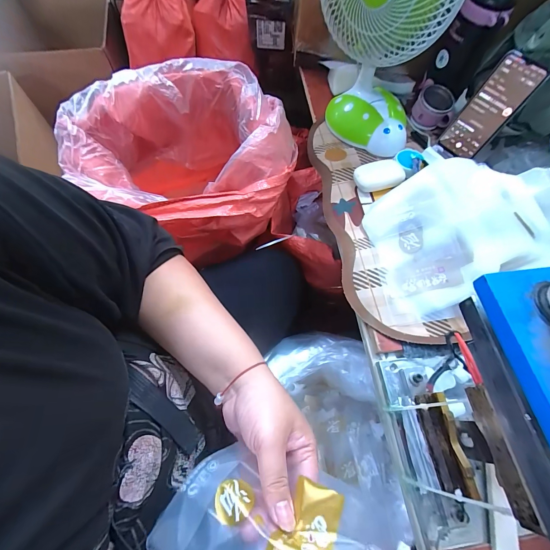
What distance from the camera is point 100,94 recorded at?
0.510 meters

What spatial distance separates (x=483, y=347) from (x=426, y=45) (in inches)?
18.52

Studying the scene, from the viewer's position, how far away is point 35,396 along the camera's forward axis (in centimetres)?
18.3

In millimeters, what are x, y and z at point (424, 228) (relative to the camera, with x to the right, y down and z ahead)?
(231, -73, 440)

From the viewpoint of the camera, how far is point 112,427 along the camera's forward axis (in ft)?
0.750

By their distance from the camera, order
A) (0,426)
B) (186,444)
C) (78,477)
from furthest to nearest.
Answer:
(186,444)
(78,477)
(0,426)

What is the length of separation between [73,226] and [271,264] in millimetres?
387

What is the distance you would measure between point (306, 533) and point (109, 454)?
160mm

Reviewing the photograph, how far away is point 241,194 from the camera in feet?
1.654

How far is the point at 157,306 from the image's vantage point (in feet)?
1.072

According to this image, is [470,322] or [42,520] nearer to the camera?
[42,520]

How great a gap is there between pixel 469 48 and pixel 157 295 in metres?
0.683

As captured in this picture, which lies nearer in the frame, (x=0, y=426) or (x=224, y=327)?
(x=0, y=426)

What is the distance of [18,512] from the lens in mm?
166

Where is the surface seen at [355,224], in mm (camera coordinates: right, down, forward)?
(141, -89, 500)

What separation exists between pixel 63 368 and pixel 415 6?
57.8cm

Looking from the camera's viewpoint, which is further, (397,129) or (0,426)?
(397,129)

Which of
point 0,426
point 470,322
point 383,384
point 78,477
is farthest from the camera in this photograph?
point 383,384

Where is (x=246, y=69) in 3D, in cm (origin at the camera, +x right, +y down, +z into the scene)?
(-5.1, -36.5, 50.0)

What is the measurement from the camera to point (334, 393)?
23.67 inches

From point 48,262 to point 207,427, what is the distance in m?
0.261

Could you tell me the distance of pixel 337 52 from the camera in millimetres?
640

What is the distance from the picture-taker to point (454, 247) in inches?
16.36
